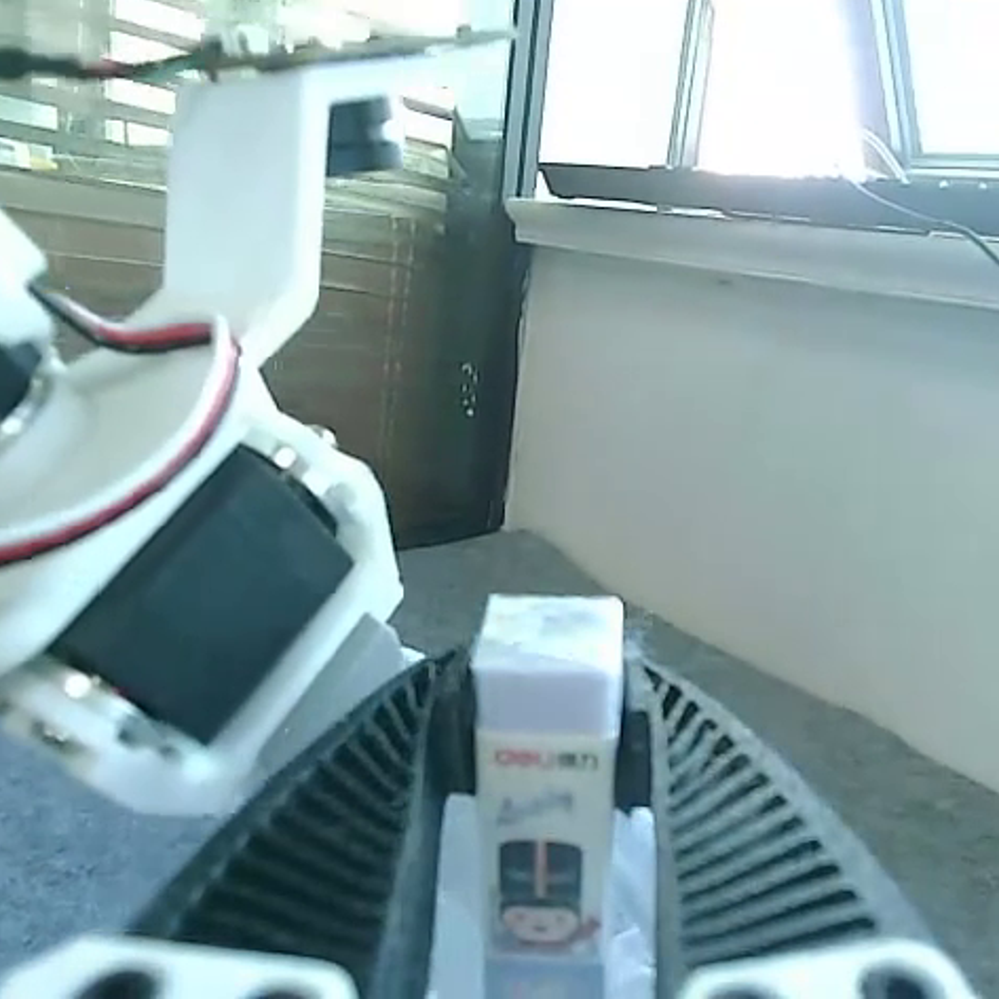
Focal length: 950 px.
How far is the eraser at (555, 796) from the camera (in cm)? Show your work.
Actual span: about 1.7 cm
Edge pixels: (476, 796), (613, 796)
Apparent span = 613 - 476 = 137 px
Distance from the camera = focal length * actual span / apparent span = 950 * 1.7 / 137 = 11.8 cm
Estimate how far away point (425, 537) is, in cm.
76.7
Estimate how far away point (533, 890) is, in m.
0.12
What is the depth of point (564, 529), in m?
0.73
